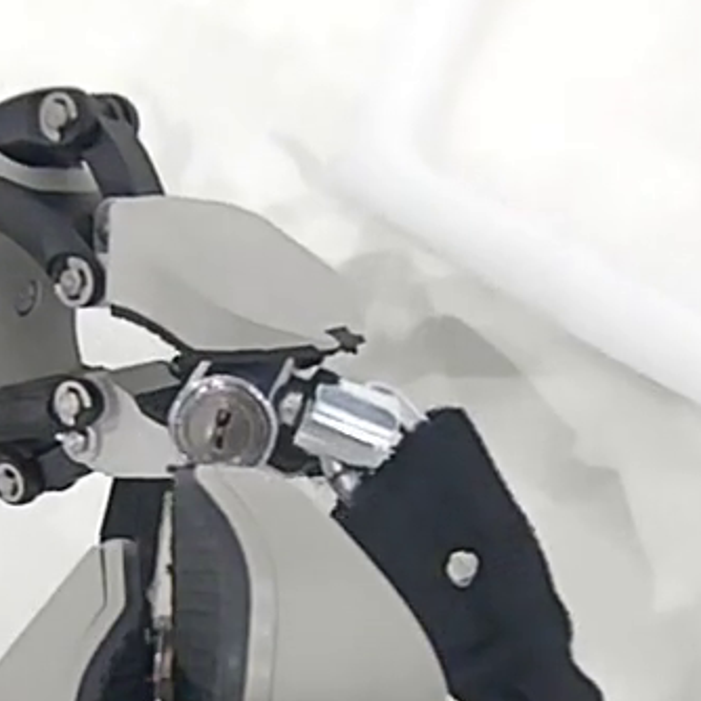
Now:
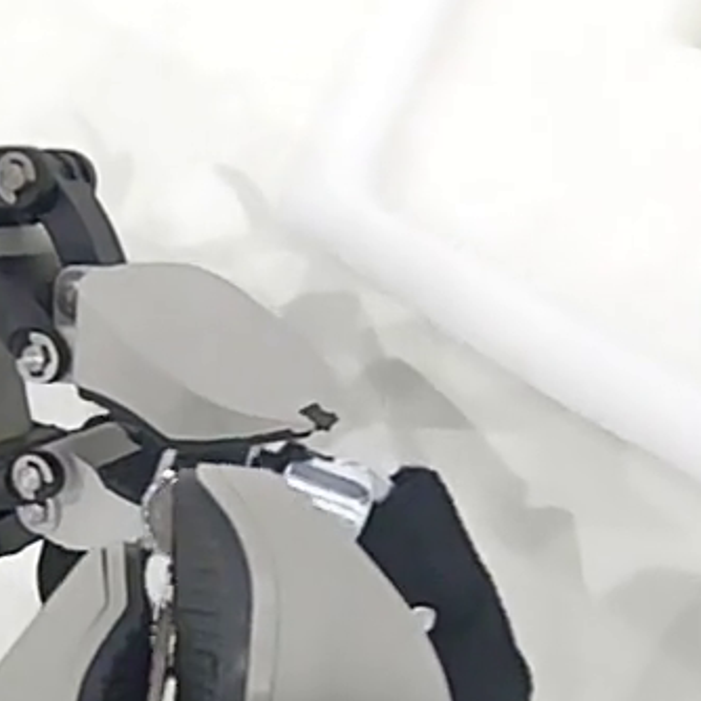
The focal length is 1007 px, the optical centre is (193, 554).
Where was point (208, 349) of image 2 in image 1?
[251, 290]
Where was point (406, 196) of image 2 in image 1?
[453, 157]
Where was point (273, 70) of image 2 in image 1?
[332, 47]
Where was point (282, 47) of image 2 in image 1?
[340, 24]
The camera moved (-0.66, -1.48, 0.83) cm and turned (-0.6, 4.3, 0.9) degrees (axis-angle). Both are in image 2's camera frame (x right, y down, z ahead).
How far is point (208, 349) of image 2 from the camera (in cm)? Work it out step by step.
Match in image 1: (251, 290)
Lens distortion: small
Without the rotation = (251, 290) rotated by (0.6, -4.3, -0.9) degrees = (171, 279)
Disparity in y = 279 - 349 = -70 px
Pixels from centre = 279 - 554 = -275 px
Depth = (focal length * move down - pixels from centre * move ahead) / disparity = (1007 * (-1.48) - (-275) * 0.83) / (-70) = (-1490.36 - (-228.25)) / (-70) = -1262.11 / (-70) = 18.0 cm
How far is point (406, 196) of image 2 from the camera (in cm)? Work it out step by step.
Match in image 1: (453, 157)
Lens distortion: too large to triangulate
Estimated depth ~ 22.8 cm
